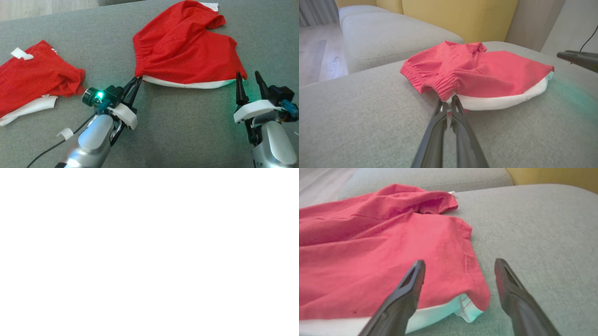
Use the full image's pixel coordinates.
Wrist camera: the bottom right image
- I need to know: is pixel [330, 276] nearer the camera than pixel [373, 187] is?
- yep
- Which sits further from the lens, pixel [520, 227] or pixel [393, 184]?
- Looks like pixel [393, 184].
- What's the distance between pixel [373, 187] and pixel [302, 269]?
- Roughly 15.7 in.
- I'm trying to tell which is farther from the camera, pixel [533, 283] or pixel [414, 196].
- Pixel [414, 196] is farther.
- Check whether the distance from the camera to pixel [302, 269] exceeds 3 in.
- yep
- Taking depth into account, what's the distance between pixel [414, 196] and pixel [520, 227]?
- About 6.2 in apart.
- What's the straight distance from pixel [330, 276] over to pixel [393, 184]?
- 7.9 in
